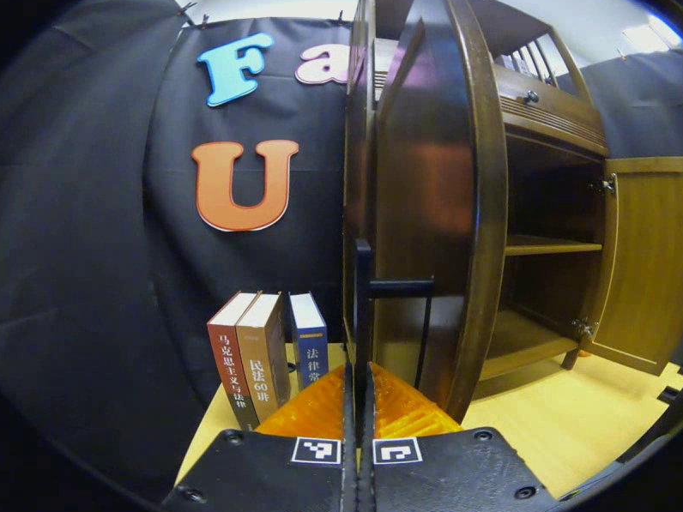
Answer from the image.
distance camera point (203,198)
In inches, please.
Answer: Approximately 28.8 in.
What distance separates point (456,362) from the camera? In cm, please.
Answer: Approximately 11.0 cm.
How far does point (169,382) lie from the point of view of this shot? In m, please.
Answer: Approximately 0.696 m.
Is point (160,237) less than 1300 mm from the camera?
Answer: Yes.
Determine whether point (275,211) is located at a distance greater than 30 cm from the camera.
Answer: Yes.
